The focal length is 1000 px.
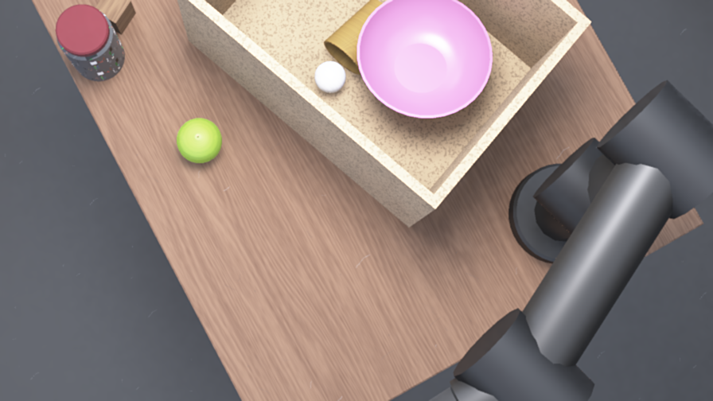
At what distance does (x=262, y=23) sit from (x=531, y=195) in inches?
17.40

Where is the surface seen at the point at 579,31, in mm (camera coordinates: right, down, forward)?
(269, -204, 1206)

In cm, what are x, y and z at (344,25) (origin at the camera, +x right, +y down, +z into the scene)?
(-1.7, -23.8, 135.7)

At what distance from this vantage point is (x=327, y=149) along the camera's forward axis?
1.327m

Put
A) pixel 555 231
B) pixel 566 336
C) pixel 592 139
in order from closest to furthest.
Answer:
pixel 566 336 < pixel 592 139 < pixel 555 231

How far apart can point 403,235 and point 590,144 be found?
305 millimetres

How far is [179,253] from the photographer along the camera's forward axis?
1349 mm

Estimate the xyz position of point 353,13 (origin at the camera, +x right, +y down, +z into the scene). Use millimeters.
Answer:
(-4, -263, 1409)

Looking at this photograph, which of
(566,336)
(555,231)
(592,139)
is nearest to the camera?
(566,336)

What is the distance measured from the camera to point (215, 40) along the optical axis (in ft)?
4.109

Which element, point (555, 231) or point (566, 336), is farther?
point (555, 231)

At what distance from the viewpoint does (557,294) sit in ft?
3.517

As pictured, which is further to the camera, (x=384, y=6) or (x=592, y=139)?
(x=384, y=6)

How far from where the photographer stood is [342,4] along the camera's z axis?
140.9 centimetres

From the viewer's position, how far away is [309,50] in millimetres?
1397

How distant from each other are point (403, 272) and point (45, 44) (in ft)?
4.289

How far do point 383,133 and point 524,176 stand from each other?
207mm

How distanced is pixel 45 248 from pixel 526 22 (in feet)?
4.479

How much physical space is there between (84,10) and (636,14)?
1596 millimetres

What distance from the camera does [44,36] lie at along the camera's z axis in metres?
2.315

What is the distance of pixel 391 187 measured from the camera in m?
1.236

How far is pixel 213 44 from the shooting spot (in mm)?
1285
